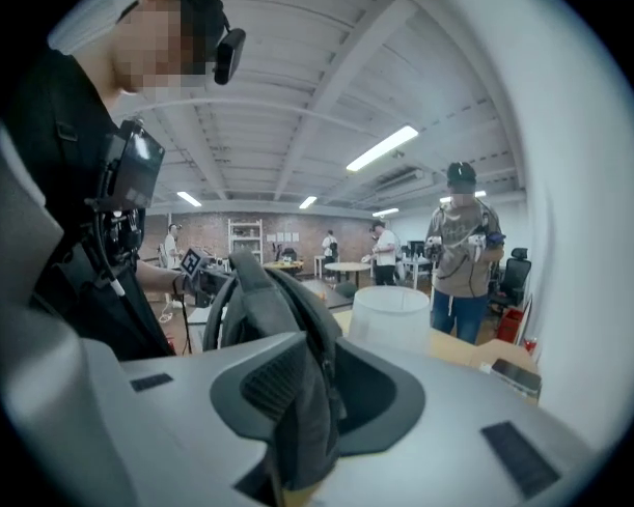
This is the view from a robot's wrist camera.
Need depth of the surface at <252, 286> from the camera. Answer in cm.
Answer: 17.8
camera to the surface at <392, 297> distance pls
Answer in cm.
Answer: 25.0
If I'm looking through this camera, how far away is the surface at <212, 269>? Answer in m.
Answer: 0.366
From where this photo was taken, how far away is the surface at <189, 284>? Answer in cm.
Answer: 34.1
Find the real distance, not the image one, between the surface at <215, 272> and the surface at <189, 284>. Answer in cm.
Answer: 8.1
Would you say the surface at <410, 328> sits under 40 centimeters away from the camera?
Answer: yes
